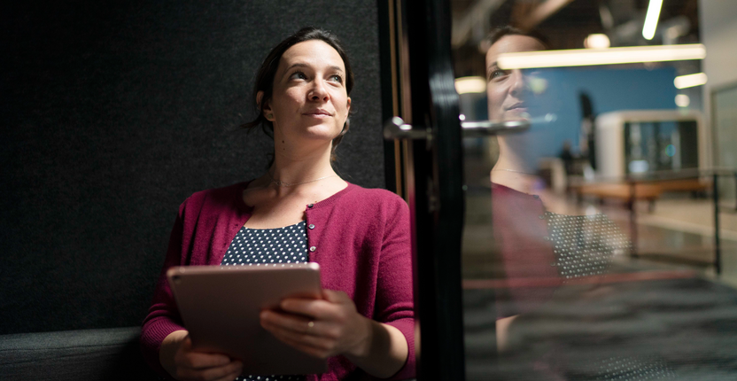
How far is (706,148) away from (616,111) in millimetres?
3828

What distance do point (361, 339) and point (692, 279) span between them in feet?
10.6

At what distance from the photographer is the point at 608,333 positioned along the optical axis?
36.8 inches

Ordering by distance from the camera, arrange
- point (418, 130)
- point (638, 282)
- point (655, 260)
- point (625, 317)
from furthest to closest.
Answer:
point (655, 260), point (638, 282), point (625, 317), point (418, 130)

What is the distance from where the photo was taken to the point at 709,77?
2641mm

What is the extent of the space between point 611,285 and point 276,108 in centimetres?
96

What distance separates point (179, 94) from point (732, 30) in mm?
2062

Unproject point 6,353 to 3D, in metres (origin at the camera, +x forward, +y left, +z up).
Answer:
(1.07, 0.89, -0.40)

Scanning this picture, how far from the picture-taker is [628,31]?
4285 millimetres

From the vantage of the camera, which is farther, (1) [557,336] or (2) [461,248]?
(1) [557,336]

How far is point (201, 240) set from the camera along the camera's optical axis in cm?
93

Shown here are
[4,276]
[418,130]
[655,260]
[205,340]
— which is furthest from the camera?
[655,260]

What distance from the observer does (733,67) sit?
7.61 feet

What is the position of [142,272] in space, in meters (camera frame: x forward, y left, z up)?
(1.27, 0.66, -0.24)

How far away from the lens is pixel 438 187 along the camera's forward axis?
45cm

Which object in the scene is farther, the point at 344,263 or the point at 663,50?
the point at 663,50

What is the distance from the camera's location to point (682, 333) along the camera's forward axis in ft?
3.88

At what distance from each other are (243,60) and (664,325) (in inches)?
53.9

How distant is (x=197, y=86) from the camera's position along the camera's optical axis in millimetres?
1290

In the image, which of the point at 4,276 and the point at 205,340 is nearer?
the point at 205,340

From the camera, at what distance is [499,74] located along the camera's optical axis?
0.80m

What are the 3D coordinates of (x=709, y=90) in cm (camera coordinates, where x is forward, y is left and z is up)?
(243, -192, 56)

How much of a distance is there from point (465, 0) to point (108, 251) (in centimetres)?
118
